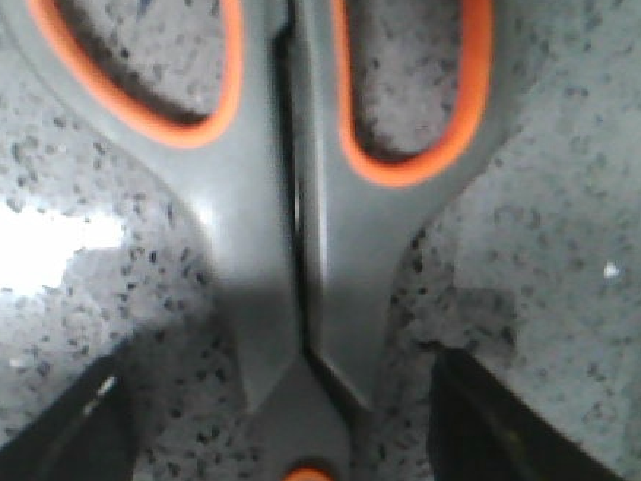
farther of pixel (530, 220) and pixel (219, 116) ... pixel (530, 220)
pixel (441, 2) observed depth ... 5 inches
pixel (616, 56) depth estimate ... 5 inches
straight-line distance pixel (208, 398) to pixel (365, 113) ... 2 inches
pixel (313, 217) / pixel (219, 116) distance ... 1 inch
